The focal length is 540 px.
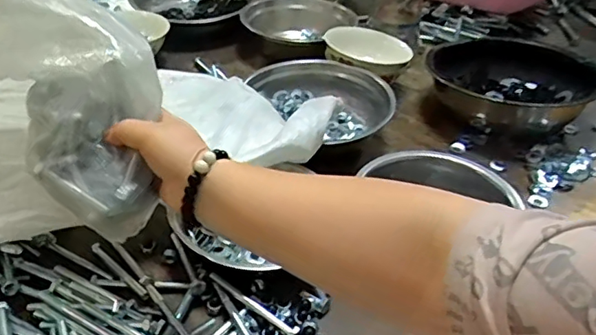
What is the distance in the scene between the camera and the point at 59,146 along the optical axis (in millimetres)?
420

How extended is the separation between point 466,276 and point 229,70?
758 millimetres

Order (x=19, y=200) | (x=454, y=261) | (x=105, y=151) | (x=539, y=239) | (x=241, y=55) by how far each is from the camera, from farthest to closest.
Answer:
(x=241, y=55) > (x=19, y=200) > (x=105, y=151) > (x=454, y=261) > (x=539, y=239)

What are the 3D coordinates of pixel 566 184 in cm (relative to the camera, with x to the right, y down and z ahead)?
(34.8, 2.3, 76.5)

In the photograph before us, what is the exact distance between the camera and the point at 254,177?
1.302 feet

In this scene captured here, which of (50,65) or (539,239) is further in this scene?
(50,65)

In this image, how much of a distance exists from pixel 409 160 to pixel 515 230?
38.9 centimetres

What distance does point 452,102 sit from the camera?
0.858m

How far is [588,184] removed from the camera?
2.536 ft

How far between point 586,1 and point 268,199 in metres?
1.207

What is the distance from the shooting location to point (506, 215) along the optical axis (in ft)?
1.027

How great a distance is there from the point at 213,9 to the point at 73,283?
834 millimetres

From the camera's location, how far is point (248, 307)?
53.2 centimetres

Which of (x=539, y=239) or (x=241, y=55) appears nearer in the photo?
(x=539, y=239)

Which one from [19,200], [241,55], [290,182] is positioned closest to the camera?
[290,182]

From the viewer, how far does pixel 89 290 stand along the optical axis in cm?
51.8

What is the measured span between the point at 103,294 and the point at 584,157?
0.675 metres

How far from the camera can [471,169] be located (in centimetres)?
68.1

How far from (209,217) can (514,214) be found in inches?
8.07

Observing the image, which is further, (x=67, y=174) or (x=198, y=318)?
(x=198, y=318)

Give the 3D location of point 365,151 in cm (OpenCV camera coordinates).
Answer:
(9.2, -2.1, 78.4)

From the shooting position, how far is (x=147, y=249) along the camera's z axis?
23.42 inches

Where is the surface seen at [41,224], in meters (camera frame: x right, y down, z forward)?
(-0.258, 0.057, 0.520)
